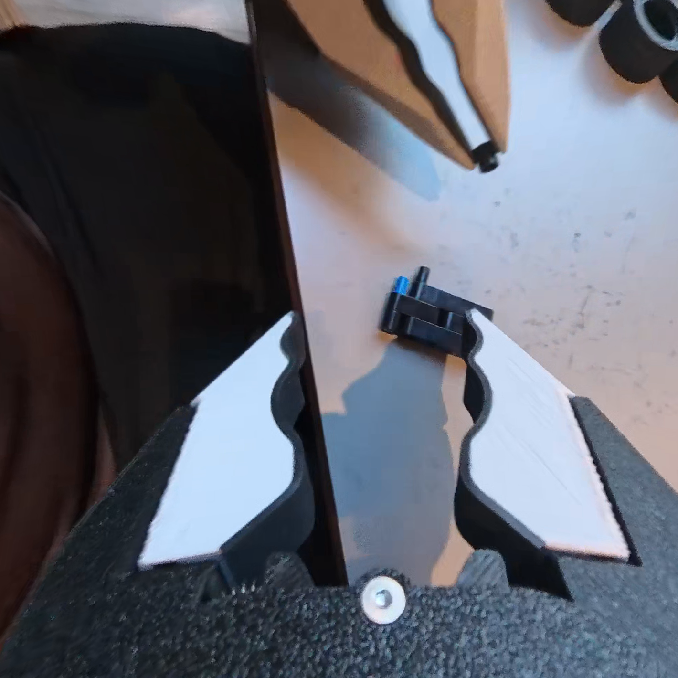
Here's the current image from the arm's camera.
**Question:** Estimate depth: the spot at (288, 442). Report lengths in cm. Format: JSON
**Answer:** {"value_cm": 8.2}

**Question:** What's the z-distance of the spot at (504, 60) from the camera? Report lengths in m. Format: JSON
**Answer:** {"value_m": 0.115}

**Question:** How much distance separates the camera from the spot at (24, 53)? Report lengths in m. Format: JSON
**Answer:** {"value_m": 0.261}

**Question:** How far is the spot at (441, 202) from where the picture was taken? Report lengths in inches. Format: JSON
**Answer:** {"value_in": 7.0}

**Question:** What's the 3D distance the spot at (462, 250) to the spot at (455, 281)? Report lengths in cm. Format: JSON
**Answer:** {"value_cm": 1.6}

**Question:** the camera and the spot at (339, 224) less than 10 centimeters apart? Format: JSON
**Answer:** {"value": false}

